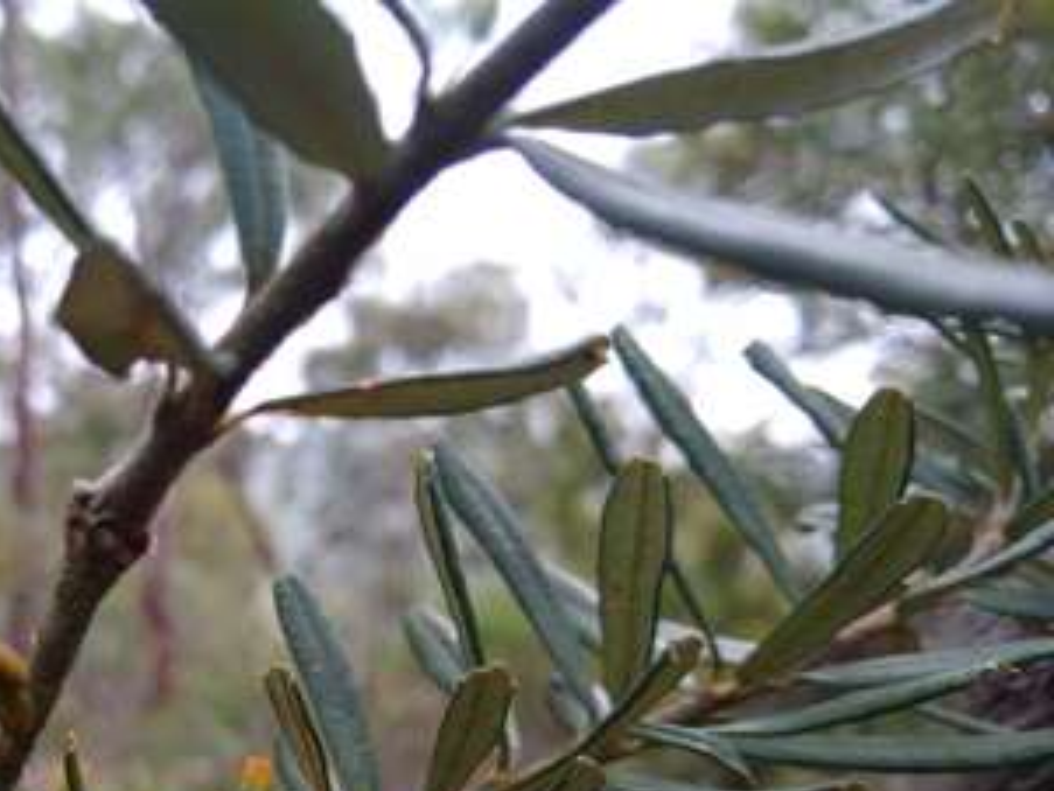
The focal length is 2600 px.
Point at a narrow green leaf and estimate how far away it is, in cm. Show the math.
Pixel: (446, 390)
Edge pixels: (243, 414), (604, 362)
Span in pixels = sqrt((604 - 243)^2 + (414 - 362)^2) = 365 px
Actual span: about 4.3 cm
Distance = focal length * actual span / span in pixels = 2600 * 4.3 / 365 = 30.6 cm
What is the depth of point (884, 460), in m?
0.343
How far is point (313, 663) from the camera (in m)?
0.360
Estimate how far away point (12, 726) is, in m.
0.302
